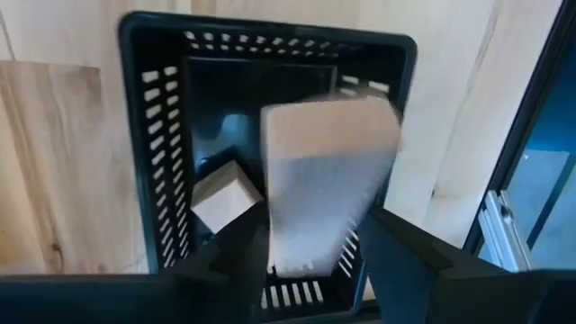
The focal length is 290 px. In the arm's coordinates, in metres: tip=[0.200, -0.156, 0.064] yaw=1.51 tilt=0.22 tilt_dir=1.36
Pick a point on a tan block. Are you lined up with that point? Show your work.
Tan block: at (326, 180)
Going straight down, the gripper lands at: (316, 215)
Offset right in the image ≈ -0.006 m, ignoring height (the point only appears right of the landing spot because of the viewpoint)
Offset up in the image ≈ 0.026 m
Image right, in the arm's axes = (cos(yaw), sin(yaw)) = (cos(1.51), sin(1.51)) = (0.061, 0.998)
Image up, in the arm's axes = (-sin(yaw), cos(yaw)) = (-0.998, 0.061)
Move = offset right * image right + offset up * image up = -0.006 * (0.061, 0.998) + 0.026 * (-0.998, 0.061) = (-0.026, -0.004) m
Target = tip + move = (0.200, -0.156) + (-0.026, -0.004) = (0.174, -0.160) m
Distance to move = sqrt((-0.026)^2 + (-0.004)^2) = 0.026 m
Lined up (within 0.02 m)? 0.026 >= 0.02, so no
